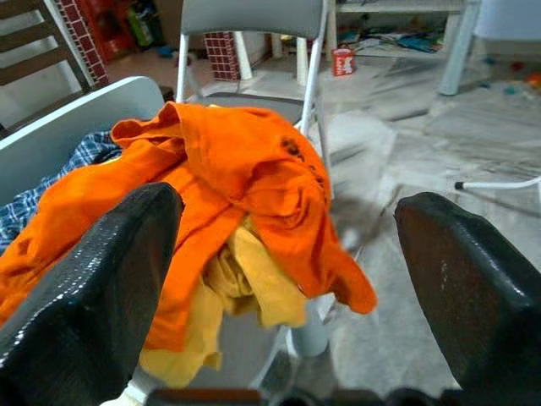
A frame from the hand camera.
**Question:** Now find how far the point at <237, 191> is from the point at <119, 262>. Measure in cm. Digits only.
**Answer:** 23.6

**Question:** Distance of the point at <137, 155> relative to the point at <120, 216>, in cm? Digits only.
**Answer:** 26.0

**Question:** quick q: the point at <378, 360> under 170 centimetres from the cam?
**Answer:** Yes

